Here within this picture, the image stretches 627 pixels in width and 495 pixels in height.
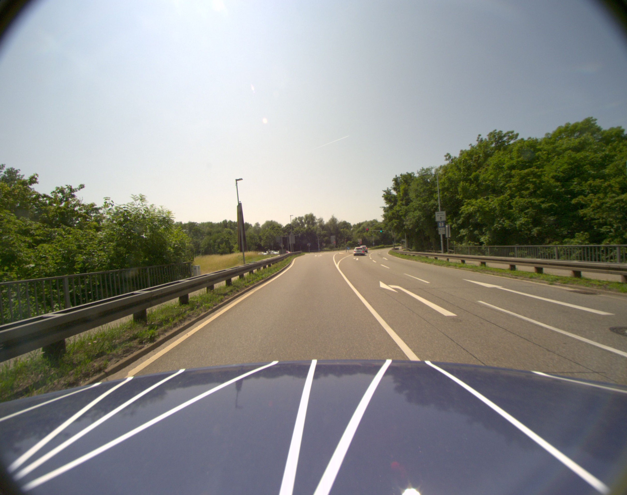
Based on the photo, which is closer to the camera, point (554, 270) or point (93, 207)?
point (554, 270)

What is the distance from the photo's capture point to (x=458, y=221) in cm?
2206

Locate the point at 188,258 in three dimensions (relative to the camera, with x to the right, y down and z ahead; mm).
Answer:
(-6283, 399, 10982)

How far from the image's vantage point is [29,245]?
26.1 feet

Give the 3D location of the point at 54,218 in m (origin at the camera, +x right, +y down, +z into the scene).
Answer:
(-10.69, -1.31, 9.06)

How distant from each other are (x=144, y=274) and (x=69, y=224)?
5.09 meters

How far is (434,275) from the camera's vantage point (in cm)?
1178

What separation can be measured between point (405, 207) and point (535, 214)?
13.7 m

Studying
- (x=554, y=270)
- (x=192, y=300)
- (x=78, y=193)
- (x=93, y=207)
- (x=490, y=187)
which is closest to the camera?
(x=192, y=300)

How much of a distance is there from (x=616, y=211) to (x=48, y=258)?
2264cm

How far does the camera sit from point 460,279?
33.8 feet

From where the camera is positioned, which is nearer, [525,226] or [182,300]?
[182,300]

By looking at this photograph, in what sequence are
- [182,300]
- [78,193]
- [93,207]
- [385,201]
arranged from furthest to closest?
[385,201], [78,193], [93,207], [182,300]

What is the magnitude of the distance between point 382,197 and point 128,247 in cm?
3717

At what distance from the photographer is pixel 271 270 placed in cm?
1395

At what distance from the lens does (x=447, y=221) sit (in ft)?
87.1

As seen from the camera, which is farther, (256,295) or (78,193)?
(78,193)

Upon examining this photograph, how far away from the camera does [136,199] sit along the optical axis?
8.41m

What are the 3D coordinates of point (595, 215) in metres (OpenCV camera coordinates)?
(13.89, -1.69, 10.89)

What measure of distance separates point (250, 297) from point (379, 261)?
60.8ft

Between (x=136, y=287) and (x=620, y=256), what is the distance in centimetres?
2020

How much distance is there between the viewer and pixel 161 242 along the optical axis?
8.93 m

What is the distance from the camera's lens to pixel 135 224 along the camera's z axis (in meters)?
7.78
